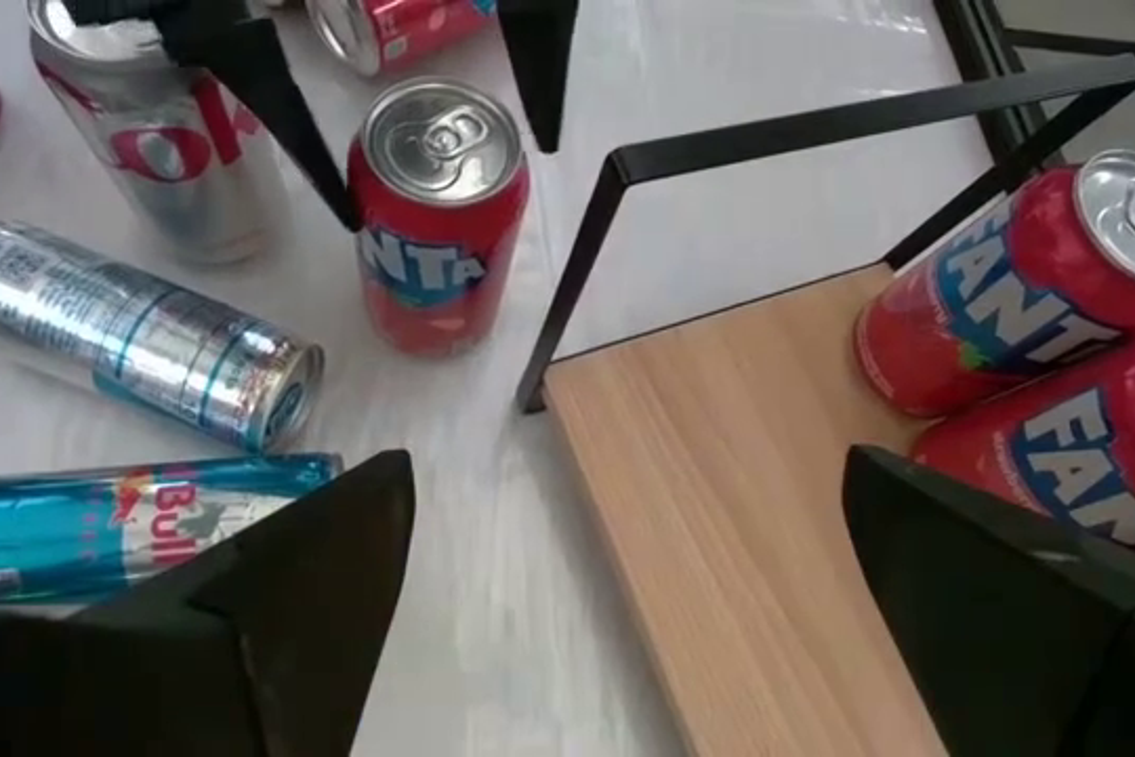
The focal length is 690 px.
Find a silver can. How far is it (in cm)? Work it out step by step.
Pixel: (40, 301)
Edges: (101, 391), (149, 274)
Size in pixels = √((149 - 101)² + (391 - 274)²) = 126 px
Real size ≈ 4.9 cm
Depth = focal length · real size / size in pixels = 690 · 4.9 / 126 = 26.8 cm
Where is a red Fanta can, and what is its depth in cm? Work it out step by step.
Pixel: (436, 167)
Edges: (365, 225), (523, 204)
Size in pixels = √((523 - 365)² + (225 - 204)²) = 159 px
Real size ≈ 5.5 cm
Depth = focal length · real size / size in pixels = 690 · 5.5 / 159 = 23.9 cm
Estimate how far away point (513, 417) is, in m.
0.331
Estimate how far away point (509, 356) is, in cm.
34.2
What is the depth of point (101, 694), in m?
0.043
